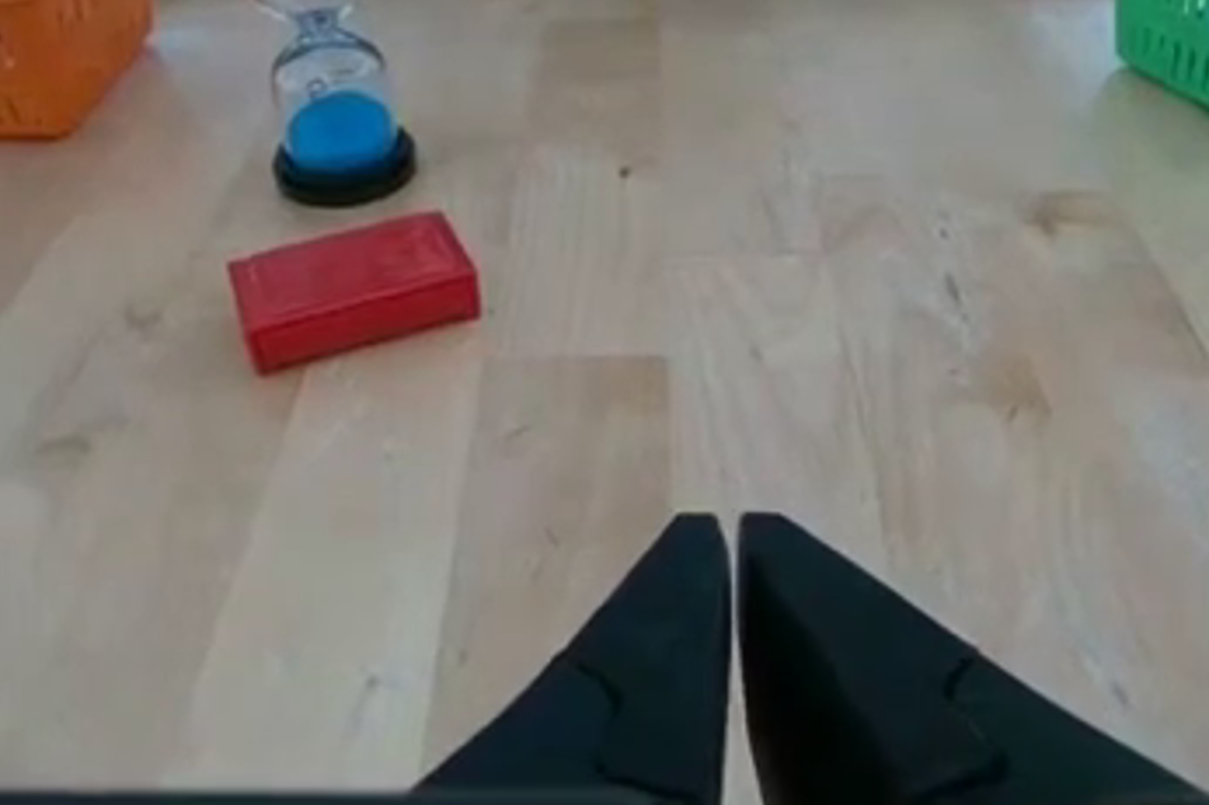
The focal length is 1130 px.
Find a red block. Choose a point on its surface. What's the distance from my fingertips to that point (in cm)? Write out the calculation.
Where the fingertips would meet: pixel (719, 553), depth ≈ 11.0 cm
Red block: pixel (364, 287), depth ≈ 29.5 cm
Forward = object depth - fingertip depth = 29.5 - 11.0 = 18.5 cm
Right of the fingertips ≈ -7.6 cm
Down from the fingertips ≈ -3.7 cm
Distance = √(forward² + right² + down²) = √(18.5² + (-7.6)² + (-3.7)²) = 20.3 cm
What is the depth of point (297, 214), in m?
0.351
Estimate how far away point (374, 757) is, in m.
0.208
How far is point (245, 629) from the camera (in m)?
0.232
